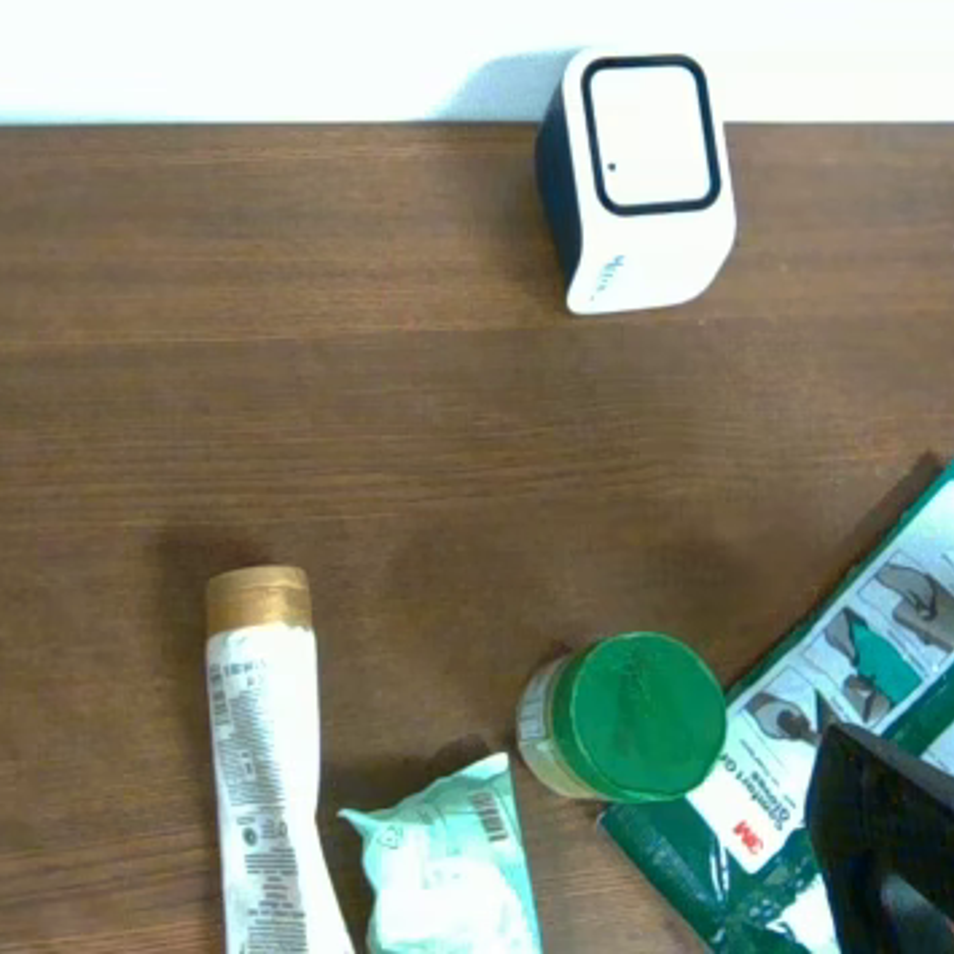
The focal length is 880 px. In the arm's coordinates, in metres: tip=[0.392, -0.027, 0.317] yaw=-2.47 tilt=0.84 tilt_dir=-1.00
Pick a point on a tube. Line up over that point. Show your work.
Tube: at (283, 909)
Spot straight below the gripper: (299, 810)
Gap right in the image ≈ -0.004 m
Gap up in the image ≈ -0.037 m
Image right, in the arm's axes = (cos(yaw), sin(yaw)) = (cos(-2.47), sin(-2.47)) = (-0.783, -0.622)
Image up, in the arm's axes = (-sin(yaw), cos(yaw)) = (0.622, -0.783)
Move = gap right · image right + gap up · image up = -0.004 · (-0.783, -0.622) + (-0.037) · (0.622, -0.783) = (-0.020, 0.031) m
New position = tip + move = (0.392, -0.027) + (-0.020, 0.031) = (0.372, 0.004) m
Distance to move = √((-0.020)² + 0.031²) = 0.037 m
Lined up to begin with (within 0.02 m)? 0.037 ≥ 0.02, so no
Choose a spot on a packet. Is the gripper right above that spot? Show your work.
Packet: at (444, 845)
Spot straight below the gripper: (299, 810)
Gap right in the image ≈ 0.061 m
Gap up in the image ≈ -0.013 m
Image right, in the arm's axes = (cos(yaw), sin(yaw)) = (cos(-2.47), sin(-2.47)) = (-0.783, -0.622)
Image up, in the arm's axes = (-sin(yaw), cos(yaw)) = (0.622, -0.783)
Move = gap right · image right + gap up · image up = 0.061 · (-0.783, -0.622) + (-0.013) · (0.622, -0.783) = (-0.056, -0.028) m
New position = tip + move = (0.392, -0.027) + (-0.056, -0.028) = (0.336, -0.055) m
Distance to move = √((-0.056)² + (-0.028)²) = 0.063 m
Lined up (within 0.02 m)? 0.063 ≥ 0.02, so no
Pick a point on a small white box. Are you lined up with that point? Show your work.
Small white box: at (635, 184)
Spot straight below the gripper: (299, 810)
Gap right in the image ≈ 0.162 m
Gap up in the image ≈ 0.311 m
Image right, in the arm's axes = (cos(yaw), sin(yaw)) = (cos(-2.47), sin(-2.47)) = (-0.783, -0.622)
Image up, in the arm's axes = (-sin(yaw), cos(yaw)) = (0.622, -0.783)
Move = gap right · image right + gap up · image up = 0.162 · (-0.783, -0.622) + 0.311 · (0.622, -0.783) = (0.067, -0.344) m
New position = tip + move = (0.392, -0.027) + (0.067, -0.344) = (0.459, -0.371) m
Distance to move = √(0.067² + (-0.344)²) = 0.350 m
Lined up (within 0.02 m)? 0.350 ≥ 0.02, so no
